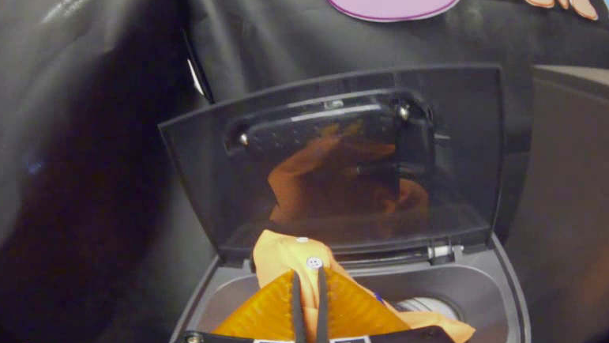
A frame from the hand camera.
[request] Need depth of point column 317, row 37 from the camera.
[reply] about 40.8 centimetres
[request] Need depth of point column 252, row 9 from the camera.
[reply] about 38.6 centimetres
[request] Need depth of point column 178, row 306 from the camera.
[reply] about 33.0 centimetres
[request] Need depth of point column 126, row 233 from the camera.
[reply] about 29.1 centimetres
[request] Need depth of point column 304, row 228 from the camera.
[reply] about 28.0 centimetres
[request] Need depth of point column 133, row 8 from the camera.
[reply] about 26.0 centimetres
